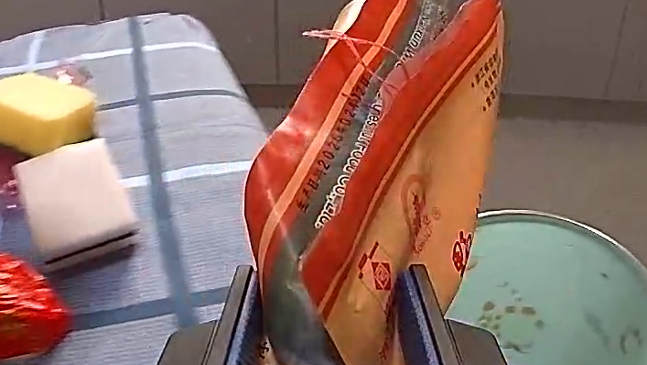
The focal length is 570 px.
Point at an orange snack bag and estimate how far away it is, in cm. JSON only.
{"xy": [367, 183], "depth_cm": 10.9}
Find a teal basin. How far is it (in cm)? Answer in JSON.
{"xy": [570, 304], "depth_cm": 45.8}
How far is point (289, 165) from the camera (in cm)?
11.3
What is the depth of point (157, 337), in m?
0.231
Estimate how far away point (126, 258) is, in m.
0.274
